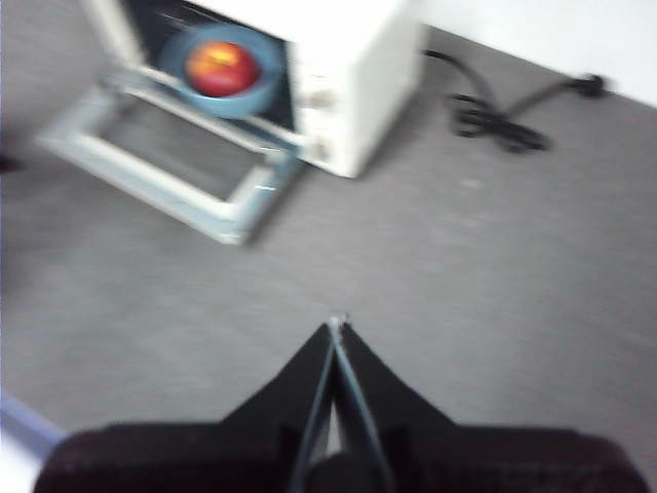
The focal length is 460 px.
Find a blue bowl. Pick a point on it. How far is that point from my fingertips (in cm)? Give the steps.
Where the fingertips would meet: at (336, 334), depth: about 13.4 cm
Blue bowl: at (254, 100), depth: about 51.4 cm
Forward = object depth - fingertip depth = 51.4 - 13.4 = 38.0 cm
Right of the fingertips: about -9.2 cm
Down from the fingertips: about -18.7 cm
Total distance = sqrt(forward^2 + right^2 + down^2) = sqrt(38.0^2 + (-9.2)^2 + (-18.7)^2) = 43.3 cm
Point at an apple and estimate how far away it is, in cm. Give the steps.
Position in the image: (222, 69)
Edges: (186, 69), (259, 69)
Apparent size = 259 - 186 = 73 px
Actual size: about 8.6 cm
Distance from the camera = focal length * actual size / apparent size = 460 * 8.6 / 73 = 54.2 cm
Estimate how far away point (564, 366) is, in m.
0.498
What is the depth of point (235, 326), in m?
0.513
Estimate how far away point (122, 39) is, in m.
0.612
